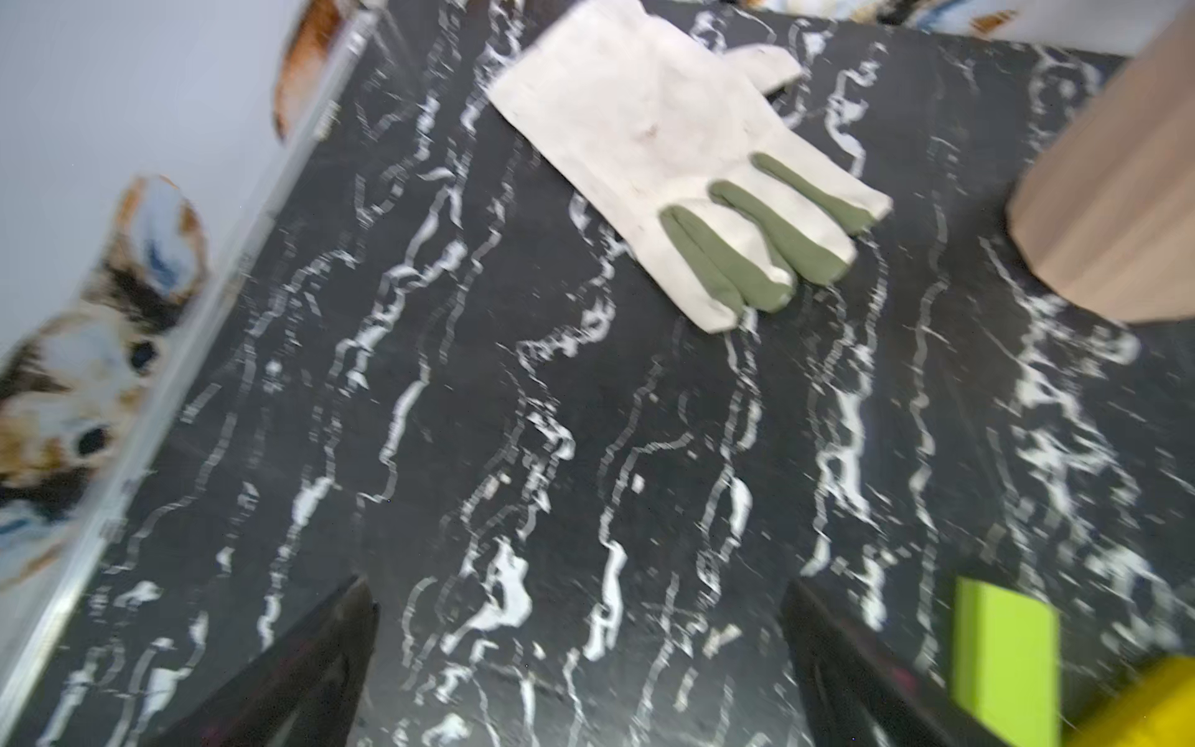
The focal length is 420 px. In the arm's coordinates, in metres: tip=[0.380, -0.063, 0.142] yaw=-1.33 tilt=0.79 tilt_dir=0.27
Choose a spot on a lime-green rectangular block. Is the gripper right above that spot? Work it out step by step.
Lime-green rectangular block: pixel (1004, 653)
Spot straight below the gripper: (593, 551)
Offset right in the picture ≈ 0.183 m
Offset up in the picture ≈ -0.037 m
Picture right, in the arm's axes = (cos(yaw), sin(yaw)) = (cos(-1.33), sin(-1.33)) = (0.238, -0.971)
Picture up, in the arm's axes = (-sin(yaw), cos(yaw)) = (0.971, 0.238)
Move = offset right × picture right + offset up × picture up = 0.183 × (0.238, -0.971) + (-0.037) × (0.971, 0.238) = (0.008, -0.186) m
Goal = tip + move = (0.380, -0.063) + (0.008, -0.186) = (0.388, -0.249) m
Length of the move = √(0.008² + (-0.186)²) = 0.186 m
Lined up (within 0.02 m)? 0.186 ≥ 0.02, so no
